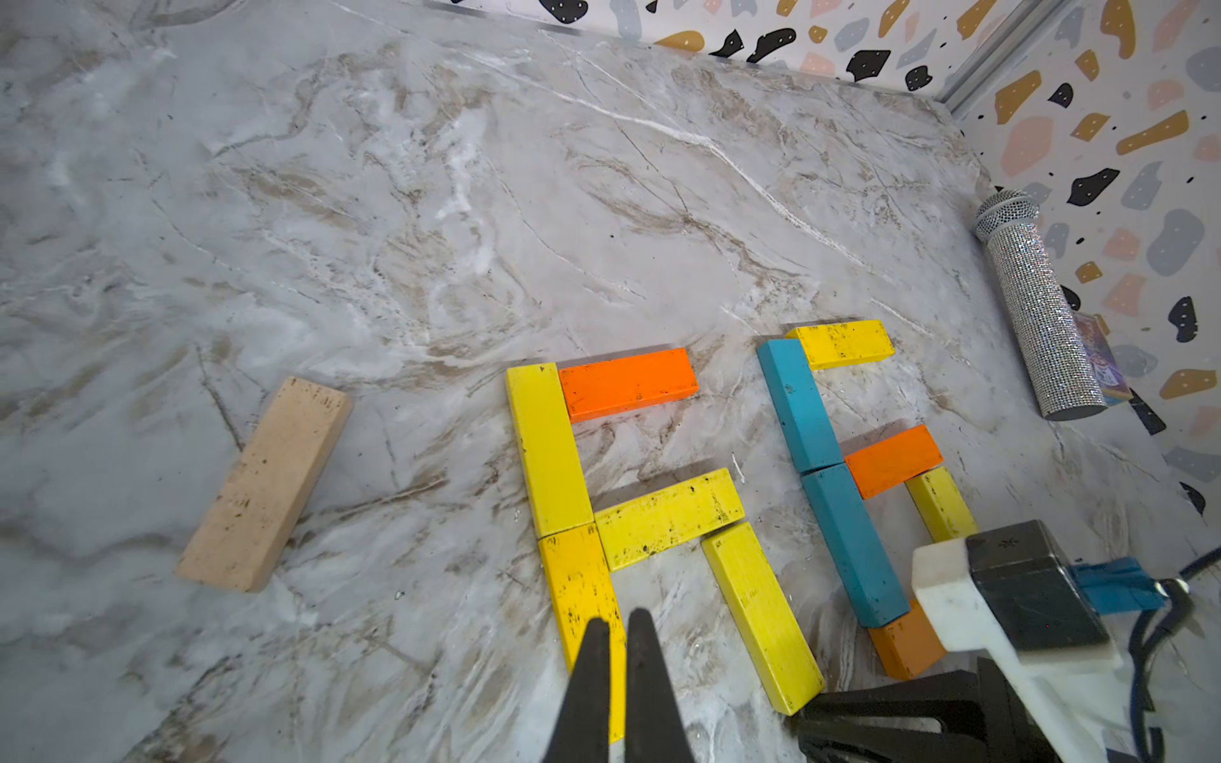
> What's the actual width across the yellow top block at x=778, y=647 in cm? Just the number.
3.2
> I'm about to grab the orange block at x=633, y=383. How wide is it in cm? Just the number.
3.1
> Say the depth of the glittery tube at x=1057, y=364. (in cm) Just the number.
37.9
